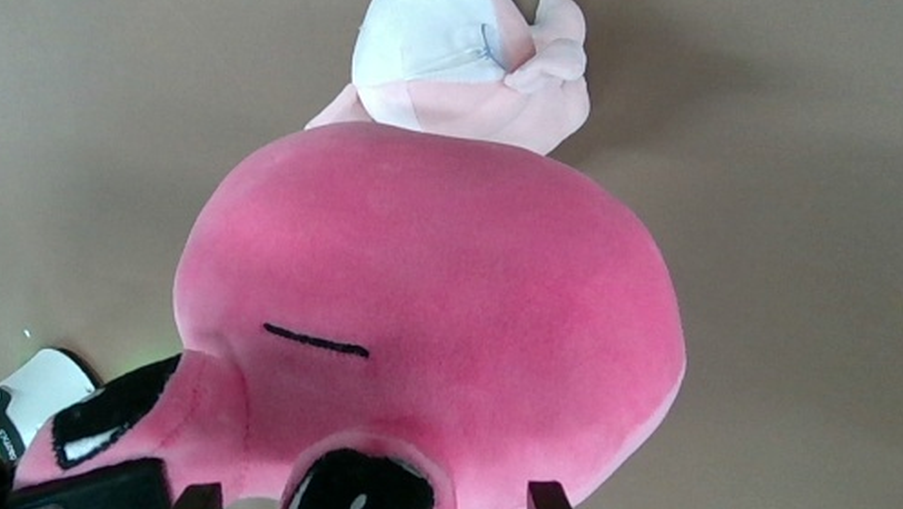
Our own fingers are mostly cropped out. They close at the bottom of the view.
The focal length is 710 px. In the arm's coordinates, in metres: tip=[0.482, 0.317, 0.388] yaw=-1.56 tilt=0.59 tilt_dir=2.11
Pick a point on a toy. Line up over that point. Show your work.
Toy: pixel (435, 304)
Going straight down, the gripper lands at: (463, 404)
Error right in the image: about -0.020 m
Error up in the image: about 0.019 m
Image right, in the arm's axes = (cos(yaw), sin(yaw)) = (cos(-1.56), sin(-1.56)) = (0.011, -1.000)
Image up, in the arm's axes = (-sin(yaw), cos(yaw)) = (1.000, 0.011)
Move = error right * image right + error up * image up = -0.020 * (0.011, -1.000) + 0.019 * (1.000, 0.011) = (0.019, 0.020) m
Target = tip + move = (0.482, 0.317) + (0.019, 0.020) = (0.501, 0.337) m
Length of the move = sqrt(0.019^2 + 0.020^2) = 0.028 m
Lined up already (within 0.02 m)? 0.028 >= 0.02, so no
